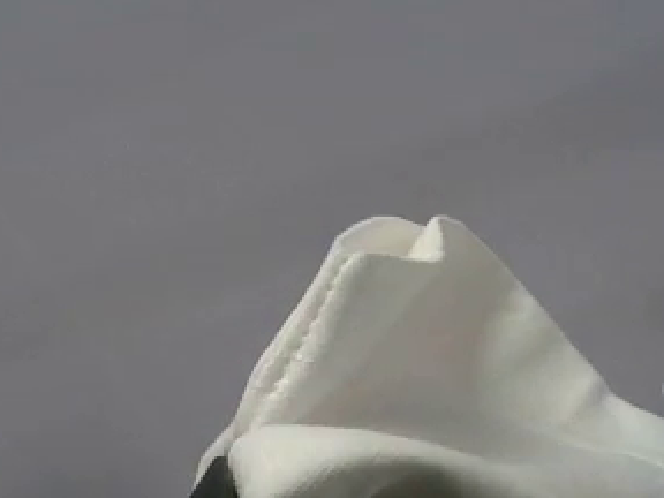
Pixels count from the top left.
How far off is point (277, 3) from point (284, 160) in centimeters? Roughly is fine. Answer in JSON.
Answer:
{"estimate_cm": 13}
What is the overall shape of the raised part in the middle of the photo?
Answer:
Roughly a peak or triangle
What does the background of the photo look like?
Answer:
It is a plain, smooth grey surface.
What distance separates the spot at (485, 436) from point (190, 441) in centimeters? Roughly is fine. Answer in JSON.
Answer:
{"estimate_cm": 84}
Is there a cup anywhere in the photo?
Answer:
No, there is no cup in view.
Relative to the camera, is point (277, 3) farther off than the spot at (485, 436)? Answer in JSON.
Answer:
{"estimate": true}
